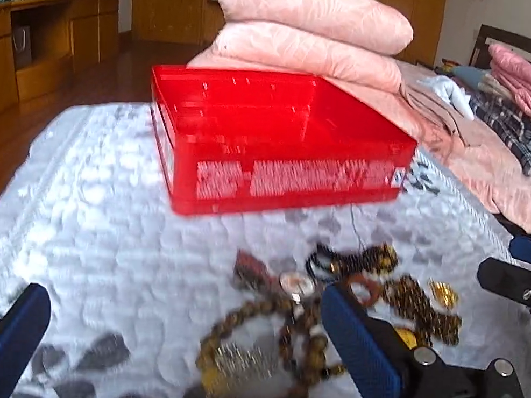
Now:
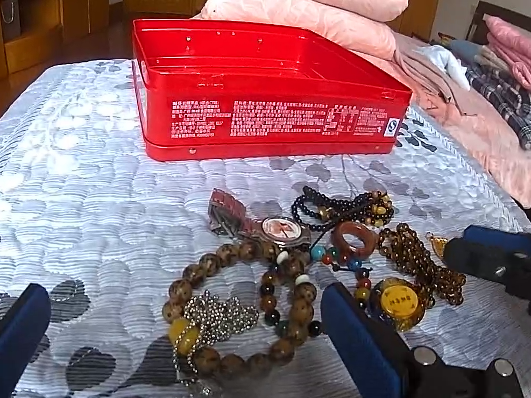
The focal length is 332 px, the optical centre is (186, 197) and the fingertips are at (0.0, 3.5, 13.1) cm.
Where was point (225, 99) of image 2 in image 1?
[245, 159]
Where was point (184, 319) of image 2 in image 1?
[214, 368]
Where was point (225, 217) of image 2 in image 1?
[248, 274]
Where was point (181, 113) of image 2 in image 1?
[205, 174]
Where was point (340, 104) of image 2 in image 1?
[350, 159]
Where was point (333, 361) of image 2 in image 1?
out of view
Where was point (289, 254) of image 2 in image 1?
[304, 308]
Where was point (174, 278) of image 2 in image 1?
[204, 332]
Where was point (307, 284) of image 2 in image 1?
[320, 336]
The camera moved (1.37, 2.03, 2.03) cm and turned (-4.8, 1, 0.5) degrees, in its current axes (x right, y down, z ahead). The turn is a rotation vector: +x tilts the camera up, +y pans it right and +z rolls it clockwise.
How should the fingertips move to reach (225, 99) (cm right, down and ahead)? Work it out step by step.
Match in image 1: (245, 159)
Lens distortion: too large to triangulate
Estimated depth ≈ 22.0 cm
Right of the camera ≈ 2.6 cm
Down from the camera ≈ -6.7 cm
Offset = (right, down, depth) - fingertips = (2.6, -6.7, 22.0) - (0.0, 3.5, 13.1) = (2.6, -10.2, 8.9) cm
Between the fingers? no
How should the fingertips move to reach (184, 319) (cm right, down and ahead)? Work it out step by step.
Match in image 1: (214, 368)
Lens distortion: too large to triangulate
Estimated depth ≈ 13.8 cm
Right of the camera ≈ -0.1 cm
Down from the camera ≈ 5.3 cm
Offset = (right, down, depth) - fingertips = (-0.1, 5.3, 13.8) - (0.0, 3.5, 13.1) = (-0.1, 1.8, 0.7) cm
Between the fingers? no
